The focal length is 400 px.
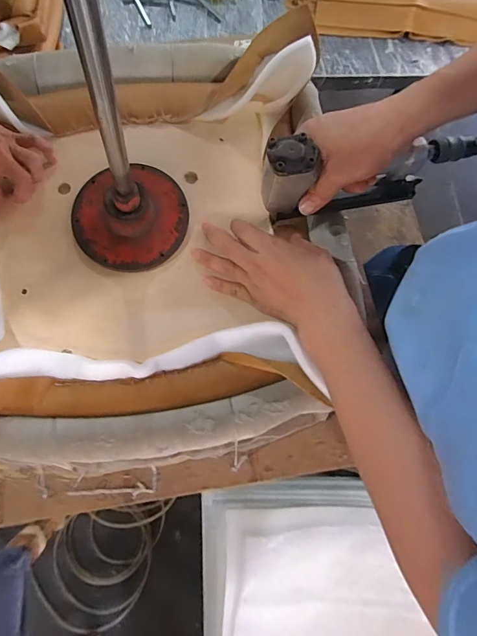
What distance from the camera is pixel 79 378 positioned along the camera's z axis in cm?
44.0

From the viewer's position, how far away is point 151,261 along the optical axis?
0.472 metres

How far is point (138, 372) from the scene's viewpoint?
17.63 inches

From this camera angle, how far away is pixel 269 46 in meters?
0.494

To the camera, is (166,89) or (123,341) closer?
(123,341)

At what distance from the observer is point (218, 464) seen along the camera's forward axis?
1.670ft

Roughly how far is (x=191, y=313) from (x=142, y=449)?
0.153 metres

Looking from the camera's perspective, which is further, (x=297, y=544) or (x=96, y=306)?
(x=297, y=544)

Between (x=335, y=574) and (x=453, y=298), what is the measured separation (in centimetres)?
93.7

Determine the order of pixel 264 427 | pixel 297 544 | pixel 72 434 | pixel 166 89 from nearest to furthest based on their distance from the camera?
pixel 72 434 < pixel 264 427 < pixel 166 89 < pixel 297 544

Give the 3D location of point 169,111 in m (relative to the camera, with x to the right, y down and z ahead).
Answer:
(-0.098, -0.293, 0.518)

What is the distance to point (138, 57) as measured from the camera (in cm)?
50.4

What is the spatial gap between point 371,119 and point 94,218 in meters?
0.323

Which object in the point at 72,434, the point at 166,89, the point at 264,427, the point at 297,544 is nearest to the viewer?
the point at 72,434

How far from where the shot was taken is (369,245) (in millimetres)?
1489

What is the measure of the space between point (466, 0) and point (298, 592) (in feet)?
4.868

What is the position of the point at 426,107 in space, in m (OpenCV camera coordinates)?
(0.159, -0.183, 0.343)

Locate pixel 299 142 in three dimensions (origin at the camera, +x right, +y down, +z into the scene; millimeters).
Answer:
(60, -179, 389)

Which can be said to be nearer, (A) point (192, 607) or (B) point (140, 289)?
(B) point (140, 289)

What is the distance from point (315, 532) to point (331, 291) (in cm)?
78.8

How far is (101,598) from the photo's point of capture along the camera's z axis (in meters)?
1.388

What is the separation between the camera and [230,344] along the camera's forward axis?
46.1 centimetres

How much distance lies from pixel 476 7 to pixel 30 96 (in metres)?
1.168
